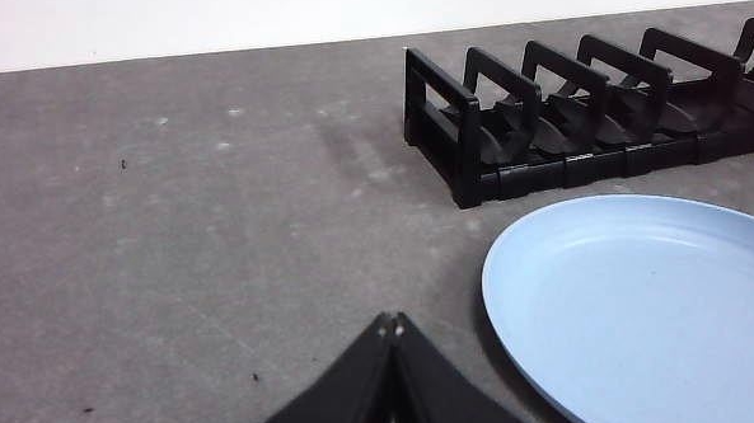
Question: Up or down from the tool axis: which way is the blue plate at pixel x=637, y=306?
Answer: Down.

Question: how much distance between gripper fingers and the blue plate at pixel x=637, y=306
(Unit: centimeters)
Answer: 21.9 centimeters.

